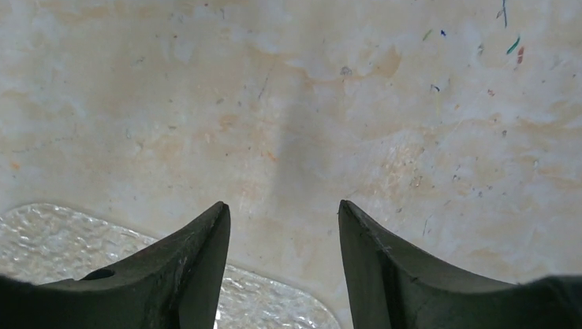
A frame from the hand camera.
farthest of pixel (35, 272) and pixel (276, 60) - Pixel (35, 272)
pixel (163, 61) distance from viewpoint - 0.23 m
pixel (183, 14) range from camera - 0.22 m
